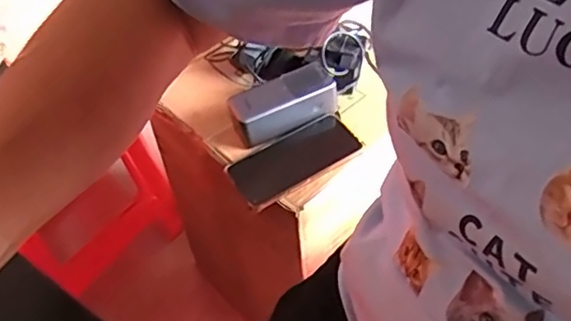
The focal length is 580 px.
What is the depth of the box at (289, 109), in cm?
72.6
